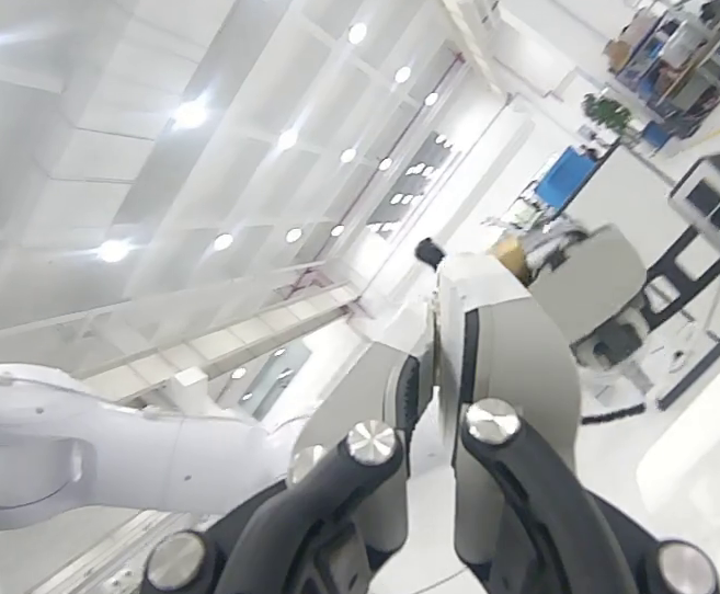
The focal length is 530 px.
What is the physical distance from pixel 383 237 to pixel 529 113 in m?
2.31

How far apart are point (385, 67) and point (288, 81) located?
160.2 cm

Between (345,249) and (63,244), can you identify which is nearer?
(63,244)

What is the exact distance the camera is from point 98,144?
380.6cm

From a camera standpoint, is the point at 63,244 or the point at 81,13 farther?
the point at 63,244

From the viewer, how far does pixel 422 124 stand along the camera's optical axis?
6.48 m

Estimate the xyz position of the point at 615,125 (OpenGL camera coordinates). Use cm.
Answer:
(295.9, 199.4, -571.3)

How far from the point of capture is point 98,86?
3487mm

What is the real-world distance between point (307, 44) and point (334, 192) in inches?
81.61

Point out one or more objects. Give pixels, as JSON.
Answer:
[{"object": "padlock", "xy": [514, 254]}, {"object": "key", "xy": [444, 381]}]

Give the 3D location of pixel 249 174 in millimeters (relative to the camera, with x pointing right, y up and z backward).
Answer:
(-1118, 1295, -5535)

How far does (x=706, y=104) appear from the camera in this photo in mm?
5350

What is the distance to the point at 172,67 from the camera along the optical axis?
12.526ft

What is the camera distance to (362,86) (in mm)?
6008

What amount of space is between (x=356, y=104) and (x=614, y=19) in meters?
2.90

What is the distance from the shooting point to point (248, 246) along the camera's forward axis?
6.45 meters

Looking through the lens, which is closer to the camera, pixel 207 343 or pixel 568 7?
pixel 568 7

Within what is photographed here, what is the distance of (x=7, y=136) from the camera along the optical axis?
11.429 feet
